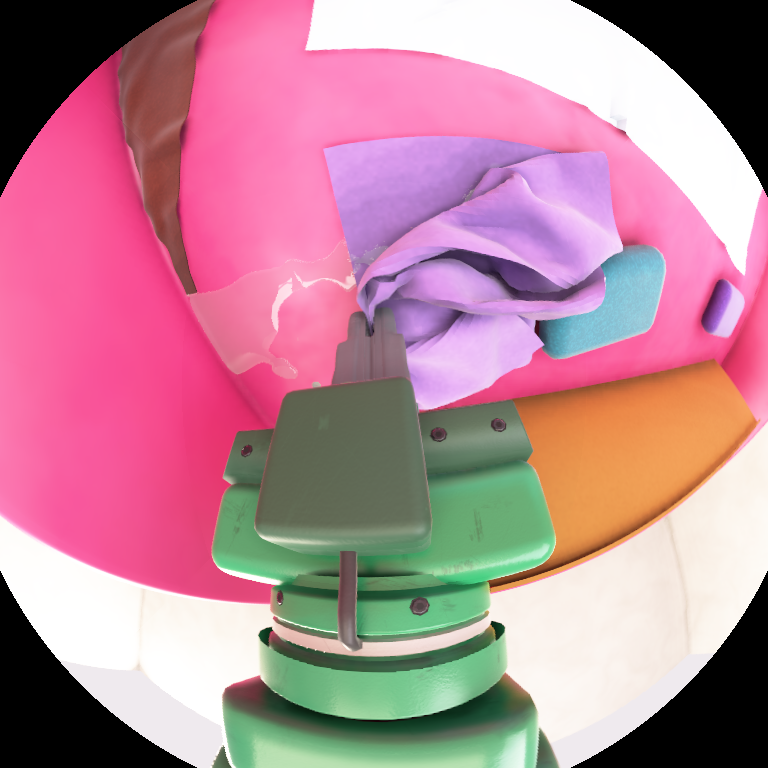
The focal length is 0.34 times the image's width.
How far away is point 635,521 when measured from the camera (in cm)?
13.0

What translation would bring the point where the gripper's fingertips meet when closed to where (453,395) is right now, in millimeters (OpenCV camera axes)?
(59, 43, 37)

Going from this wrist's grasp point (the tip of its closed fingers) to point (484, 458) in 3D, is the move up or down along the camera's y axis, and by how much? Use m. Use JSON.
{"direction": "down", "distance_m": 0.053}

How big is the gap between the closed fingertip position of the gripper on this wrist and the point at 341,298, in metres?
0.04

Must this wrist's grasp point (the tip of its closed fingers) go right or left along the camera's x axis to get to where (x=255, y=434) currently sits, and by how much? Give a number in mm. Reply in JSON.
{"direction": "left", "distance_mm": 38}

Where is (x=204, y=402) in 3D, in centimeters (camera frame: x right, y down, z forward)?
(-14.9, 1.5, 17.7)

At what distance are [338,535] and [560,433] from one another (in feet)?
0.85

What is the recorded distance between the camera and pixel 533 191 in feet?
0.34

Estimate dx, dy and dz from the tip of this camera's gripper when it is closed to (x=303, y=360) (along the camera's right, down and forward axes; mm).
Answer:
(-63, 14, 58)

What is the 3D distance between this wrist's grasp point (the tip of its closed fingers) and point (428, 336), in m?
0.03

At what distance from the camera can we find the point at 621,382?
0.24 meters

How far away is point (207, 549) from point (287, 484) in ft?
0.62

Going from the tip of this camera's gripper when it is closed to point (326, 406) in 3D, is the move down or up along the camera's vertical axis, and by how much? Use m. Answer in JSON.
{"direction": "down", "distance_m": 0.039}

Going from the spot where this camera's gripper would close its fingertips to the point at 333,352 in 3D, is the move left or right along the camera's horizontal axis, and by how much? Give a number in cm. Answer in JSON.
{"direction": "left", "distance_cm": 3.6}

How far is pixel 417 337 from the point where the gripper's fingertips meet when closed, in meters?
0.03

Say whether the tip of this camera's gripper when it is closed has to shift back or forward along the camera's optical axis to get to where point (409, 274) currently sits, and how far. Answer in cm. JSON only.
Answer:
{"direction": "back", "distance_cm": 3.9}

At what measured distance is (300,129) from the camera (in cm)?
8.8

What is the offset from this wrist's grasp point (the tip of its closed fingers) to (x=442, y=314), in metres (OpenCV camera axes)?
(0.043, -0.010, 0.001)

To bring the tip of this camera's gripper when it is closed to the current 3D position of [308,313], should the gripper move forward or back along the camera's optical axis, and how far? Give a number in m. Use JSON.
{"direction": "forward", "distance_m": 0.026}

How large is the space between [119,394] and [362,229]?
7.12 inches
